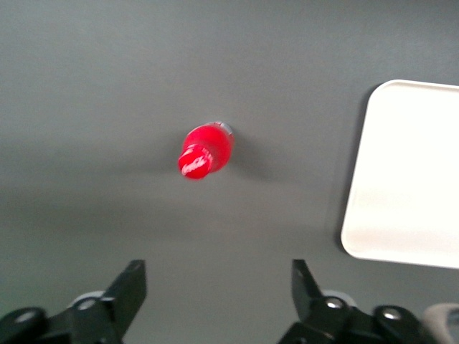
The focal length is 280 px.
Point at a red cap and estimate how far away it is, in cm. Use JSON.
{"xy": [195, 160], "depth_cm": 22.5}
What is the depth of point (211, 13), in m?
0.368
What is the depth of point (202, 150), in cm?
22.8
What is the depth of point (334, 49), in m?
0.376
